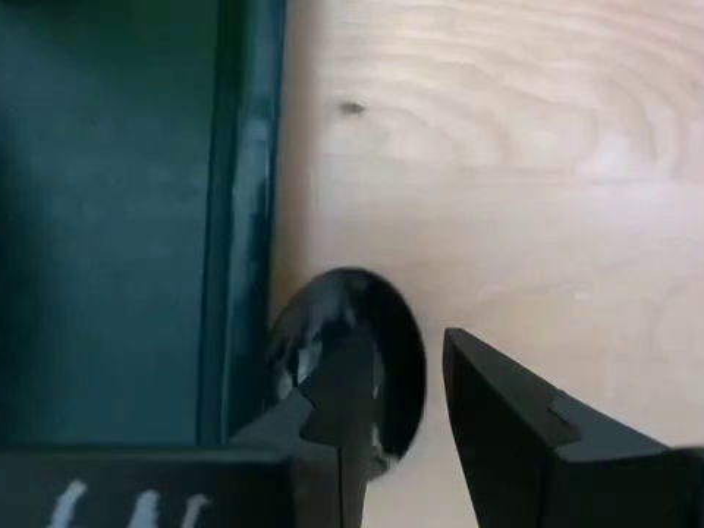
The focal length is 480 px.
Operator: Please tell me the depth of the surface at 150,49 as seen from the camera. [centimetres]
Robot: 12.5
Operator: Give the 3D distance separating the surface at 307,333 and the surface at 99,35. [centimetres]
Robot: 9.7
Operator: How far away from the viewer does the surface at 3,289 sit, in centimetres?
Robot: 13.3
